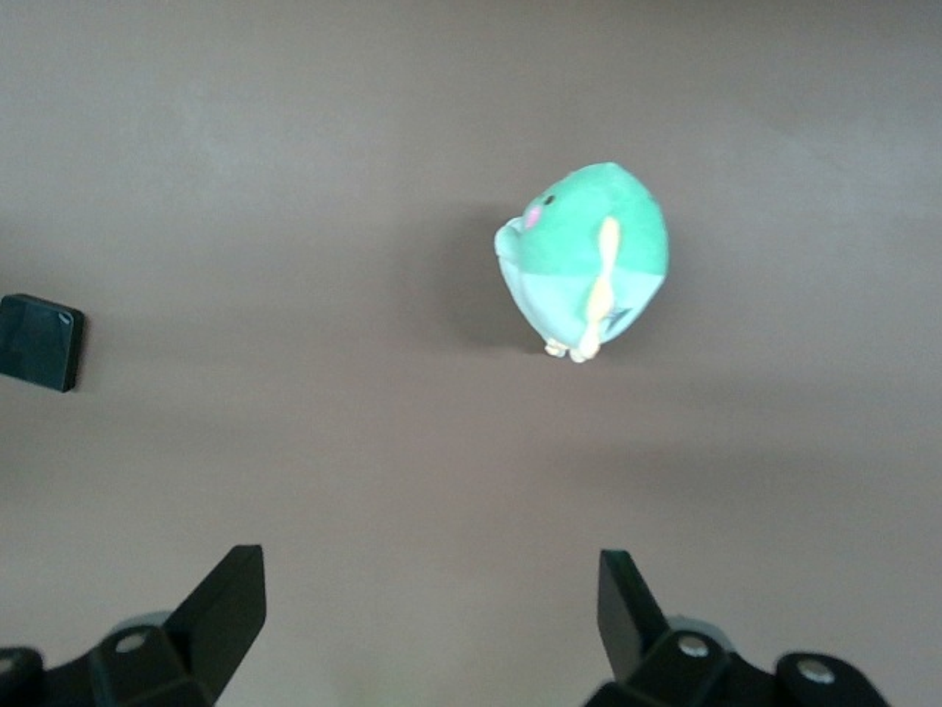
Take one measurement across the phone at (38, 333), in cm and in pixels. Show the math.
Real size ≈ 8.6 cm
Endpoints: (31, 383), (44, 300)
Size in pixels = sqrt((44 - 31)^2 + (383 - 300)^2) = 84 px
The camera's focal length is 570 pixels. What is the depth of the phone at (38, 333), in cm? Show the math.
Depth = focal length * real size / size in pixels = 570 * 8.6 / 84 = 58.4 cm
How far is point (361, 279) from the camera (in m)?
0.55
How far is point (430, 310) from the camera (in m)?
0.56
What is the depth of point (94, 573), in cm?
62.3
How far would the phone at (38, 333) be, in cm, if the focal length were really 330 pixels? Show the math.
Depth = focal length * real size / size in pixels = 330 * 8.6 / 84 = 33.8 cm
